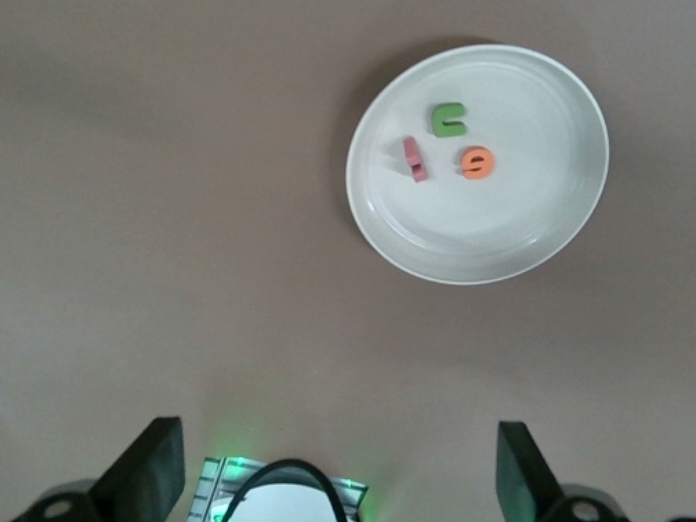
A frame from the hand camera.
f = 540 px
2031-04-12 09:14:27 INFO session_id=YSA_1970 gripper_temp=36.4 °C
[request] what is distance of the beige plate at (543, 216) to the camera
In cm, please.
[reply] 43 cm
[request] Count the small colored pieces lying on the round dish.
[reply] There are three small colored pieces on the dish.
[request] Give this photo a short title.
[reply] Colorful Pieces on a White Plate
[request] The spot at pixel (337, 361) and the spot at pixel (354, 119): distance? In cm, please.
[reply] 25 cm
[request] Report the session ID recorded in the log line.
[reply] YSA_1970
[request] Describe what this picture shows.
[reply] A white plate holding small green, pink and orange pieces sits on a plain grayish-brown surface, with dark gripper parts and a green-lit device at the bottom edge.
